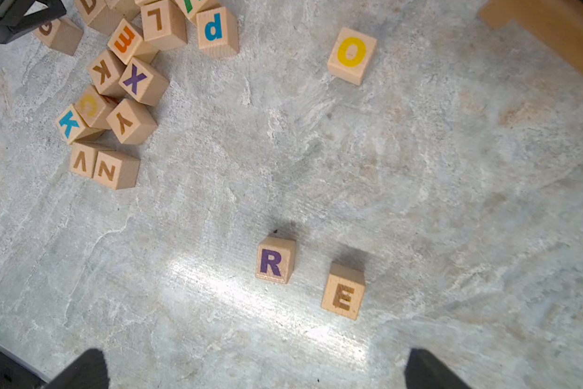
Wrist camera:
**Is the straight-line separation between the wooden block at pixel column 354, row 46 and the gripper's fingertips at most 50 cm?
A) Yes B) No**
A)

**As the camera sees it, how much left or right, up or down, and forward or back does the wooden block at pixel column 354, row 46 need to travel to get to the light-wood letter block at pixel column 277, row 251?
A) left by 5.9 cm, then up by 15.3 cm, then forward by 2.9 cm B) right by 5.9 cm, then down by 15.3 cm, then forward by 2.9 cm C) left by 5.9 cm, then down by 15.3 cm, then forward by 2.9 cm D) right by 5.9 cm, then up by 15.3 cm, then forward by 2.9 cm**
C)

